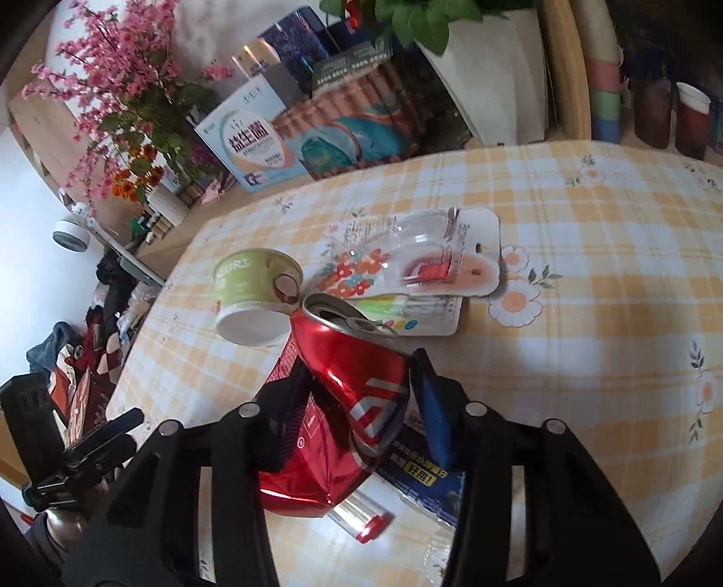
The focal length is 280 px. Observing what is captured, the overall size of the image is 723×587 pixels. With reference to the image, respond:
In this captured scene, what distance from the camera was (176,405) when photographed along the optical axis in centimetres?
27.0

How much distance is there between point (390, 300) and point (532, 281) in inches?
4.23

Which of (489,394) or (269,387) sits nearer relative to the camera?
(269,387)

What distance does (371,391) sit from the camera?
3.57 inches

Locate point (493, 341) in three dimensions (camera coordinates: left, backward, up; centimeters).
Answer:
(-8.5, -16.5, -3.4)

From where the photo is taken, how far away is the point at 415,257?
217mm

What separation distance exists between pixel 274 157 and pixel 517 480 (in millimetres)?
633

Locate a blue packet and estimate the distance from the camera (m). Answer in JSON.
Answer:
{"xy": [422, 470], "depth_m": 0.114}

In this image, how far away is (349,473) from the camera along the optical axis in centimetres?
8.9

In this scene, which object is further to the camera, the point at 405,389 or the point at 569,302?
the point at 569,302

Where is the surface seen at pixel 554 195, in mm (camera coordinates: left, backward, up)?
(-177, -202, 87)

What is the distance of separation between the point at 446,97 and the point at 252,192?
0.518 metres

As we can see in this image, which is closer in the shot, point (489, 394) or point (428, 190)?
point (489, 394)

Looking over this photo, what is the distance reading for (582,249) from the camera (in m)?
0.164

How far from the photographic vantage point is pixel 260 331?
8.85 inches

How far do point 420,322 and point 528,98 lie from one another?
30.8 cm

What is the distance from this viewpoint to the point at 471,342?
0.172 metres

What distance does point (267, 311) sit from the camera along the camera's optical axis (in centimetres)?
20.0
